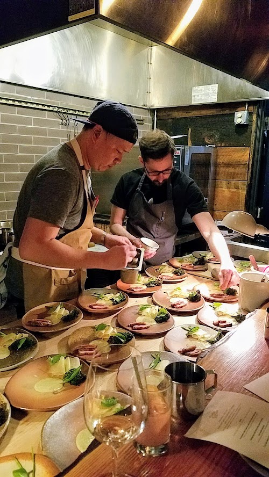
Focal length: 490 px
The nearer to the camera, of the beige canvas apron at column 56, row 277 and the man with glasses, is the beige canvas apron.
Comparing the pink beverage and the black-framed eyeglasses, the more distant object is the black-framed eyeglasses.
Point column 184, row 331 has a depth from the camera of 5 feet.
